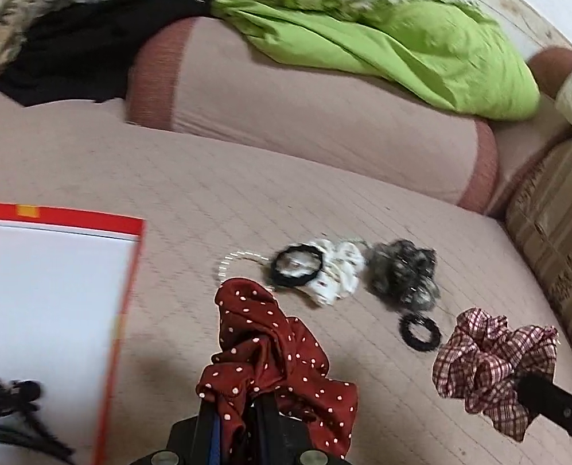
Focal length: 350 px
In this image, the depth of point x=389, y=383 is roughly 31.2 centimeters.
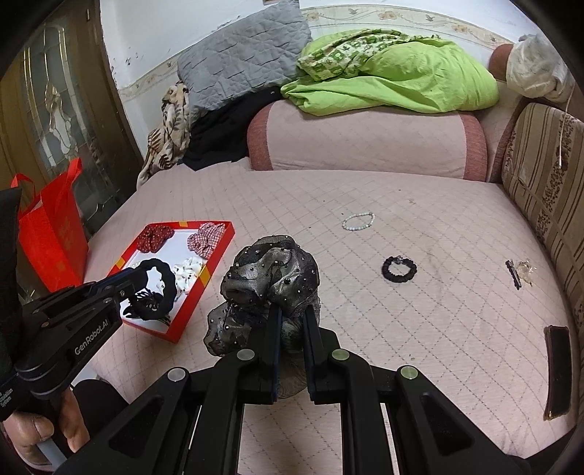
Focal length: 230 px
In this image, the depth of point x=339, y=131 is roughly 57.0 centimeters.
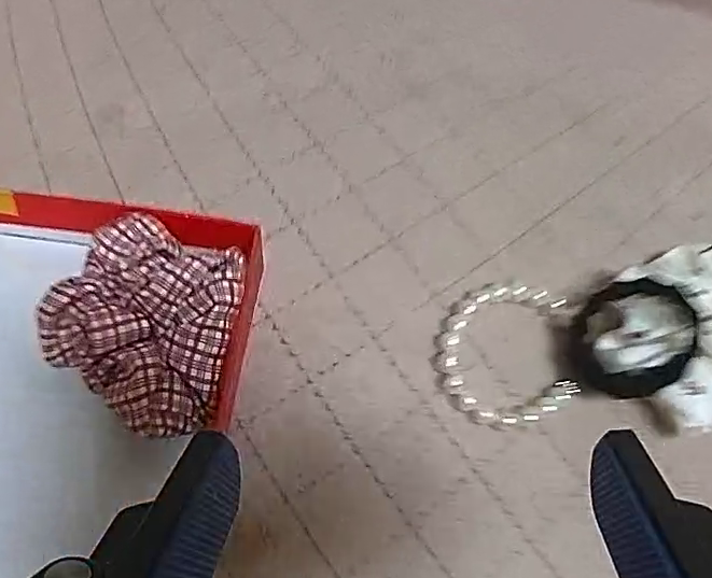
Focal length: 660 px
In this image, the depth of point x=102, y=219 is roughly 28.2 centimeters.
